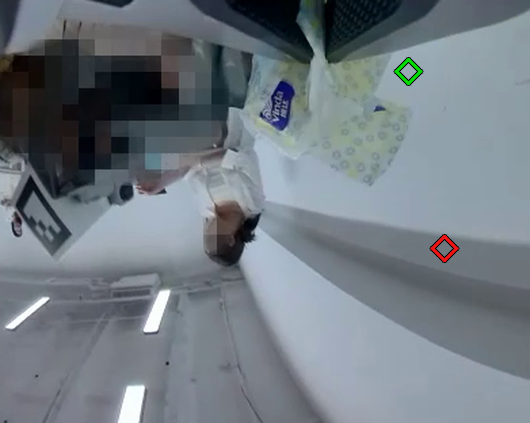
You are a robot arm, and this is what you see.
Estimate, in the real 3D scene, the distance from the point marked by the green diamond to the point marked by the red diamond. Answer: roughly 17.7 inches
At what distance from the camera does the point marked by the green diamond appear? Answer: roughly 12.8 inches
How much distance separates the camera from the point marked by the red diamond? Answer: roughly 14.6 inches
